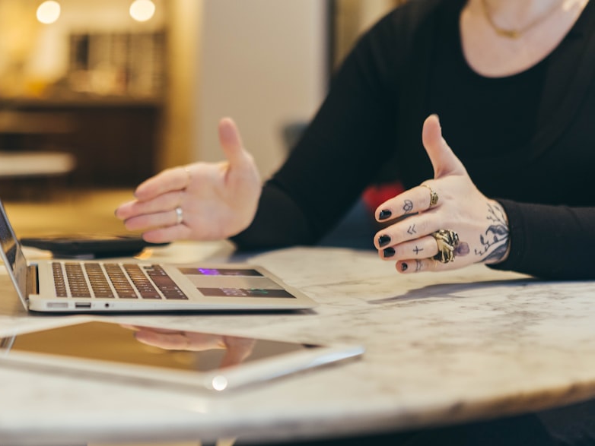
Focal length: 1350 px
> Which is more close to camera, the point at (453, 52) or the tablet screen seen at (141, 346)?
the tablet screen seen at (141, 346)
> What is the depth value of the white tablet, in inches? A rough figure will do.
33 in
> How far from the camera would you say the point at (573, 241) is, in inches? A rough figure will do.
46 in
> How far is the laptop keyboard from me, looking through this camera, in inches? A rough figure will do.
42 in
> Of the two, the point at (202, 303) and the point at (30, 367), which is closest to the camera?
the point at (30, 367)
